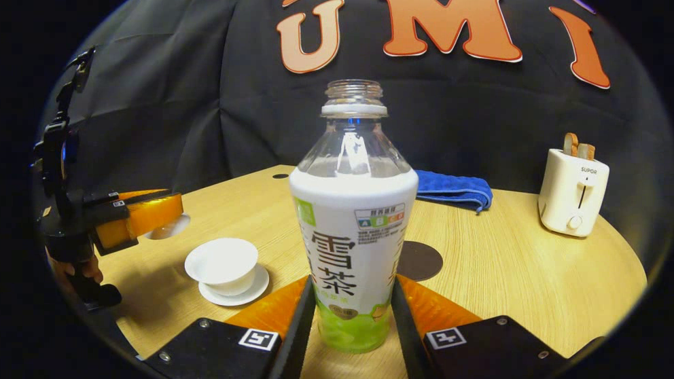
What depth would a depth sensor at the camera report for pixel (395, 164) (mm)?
Depth: 82 mm.
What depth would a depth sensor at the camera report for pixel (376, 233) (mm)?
Depth: 79 mm.
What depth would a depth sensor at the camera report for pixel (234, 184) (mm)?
Depth: 622 mm.
